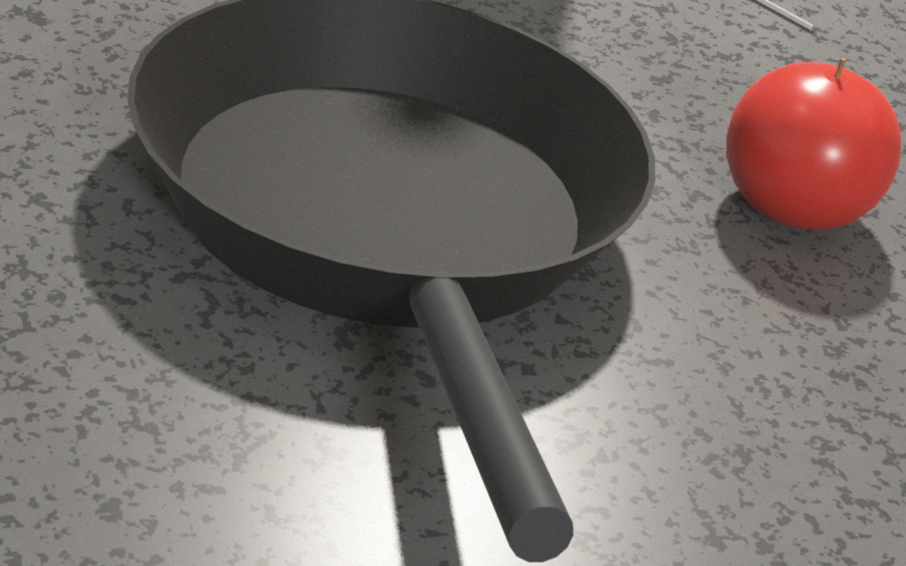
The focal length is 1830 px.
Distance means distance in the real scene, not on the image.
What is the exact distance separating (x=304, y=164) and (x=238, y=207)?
2.01 inches

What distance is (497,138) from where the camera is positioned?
905 millimetres

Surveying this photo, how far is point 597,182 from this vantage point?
2.827ft

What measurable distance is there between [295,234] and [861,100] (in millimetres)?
273

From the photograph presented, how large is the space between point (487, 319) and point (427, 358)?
3.9 centimetres

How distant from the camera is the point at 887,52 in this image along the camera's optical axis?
107.3 centimetres

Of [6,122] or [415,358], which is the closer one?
[415,358]

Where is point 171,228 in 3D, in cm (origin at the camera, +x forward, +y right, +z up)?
(80.1, -12.4, 2.4)

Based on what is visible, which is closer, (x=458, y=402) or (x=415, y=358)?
(x=458, y=402)

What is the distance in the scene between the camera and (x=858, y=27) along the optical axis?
3.585 feet

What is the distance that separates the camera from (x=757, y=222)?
0.894 metres

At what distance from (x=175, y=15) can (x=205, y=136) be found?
12.2cm

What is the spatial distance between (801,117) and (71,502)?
388mm

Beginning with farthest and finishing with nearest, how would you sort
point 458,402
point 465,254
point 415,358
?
1. point 465,254
2. point 415,358
3. point 458,402

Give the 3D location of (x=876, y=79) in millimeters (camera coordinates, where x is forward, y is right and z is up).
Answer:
(1041, 242, 116)

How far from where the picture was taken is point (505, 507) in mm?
596

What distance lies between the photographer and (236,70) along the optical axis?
885 millimetres

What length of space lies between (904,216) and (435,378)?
0.990 feet

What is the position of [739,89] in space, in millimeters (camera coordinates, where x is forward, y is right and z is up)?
(1002, 157, 106)

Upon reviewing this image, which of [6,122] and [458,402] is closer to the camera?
[458,402]

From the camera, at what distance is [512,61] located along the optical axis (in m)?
0.912

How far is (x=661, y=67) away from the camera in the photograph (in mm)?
1006

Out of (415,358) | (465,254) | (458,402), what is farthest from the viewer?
(465,254)
